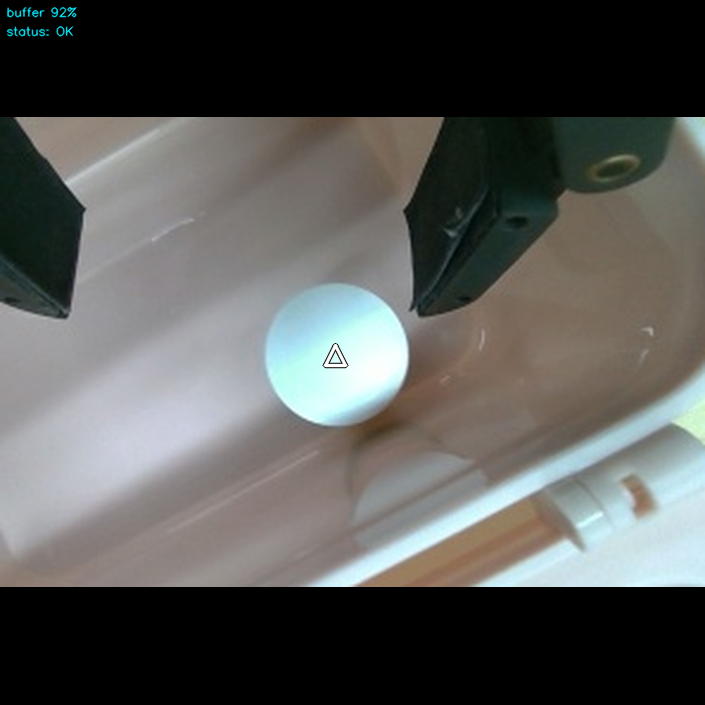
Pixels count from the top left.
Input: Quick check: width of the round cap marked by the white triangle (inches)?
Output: 1.6 inches
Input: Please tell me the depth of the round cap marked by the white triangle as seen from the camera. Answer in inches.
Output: 5.6 inches
